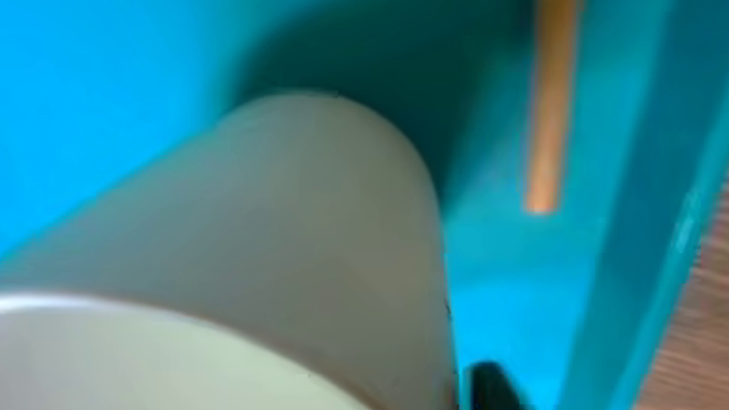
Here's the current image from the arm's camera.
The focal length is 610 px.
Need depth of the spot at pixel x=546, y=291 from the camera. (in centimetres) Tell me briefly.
Close to 15.3 cm.
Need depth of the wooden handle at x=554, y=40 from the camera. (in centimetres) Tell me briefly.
Close to 11.3 cm.
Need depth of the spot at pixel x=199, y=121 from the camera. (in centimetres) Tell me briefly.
Close to 15.7 cm.
